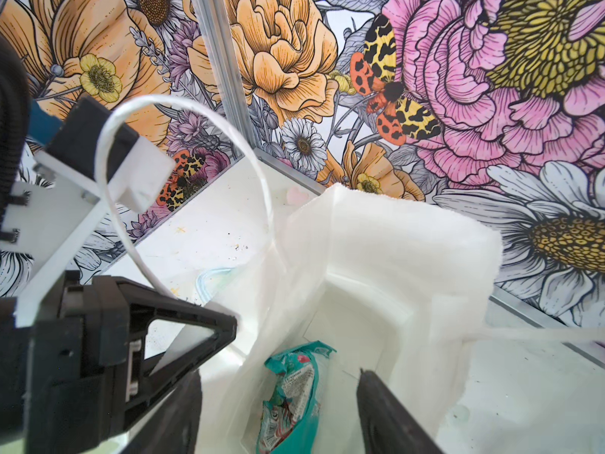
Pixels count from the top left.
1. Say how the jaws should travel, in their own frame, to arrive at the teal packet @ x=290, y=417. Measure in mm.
right by 15, then down by 220, then forward by 118
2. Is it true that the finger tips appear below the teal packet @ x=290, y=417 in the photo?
no
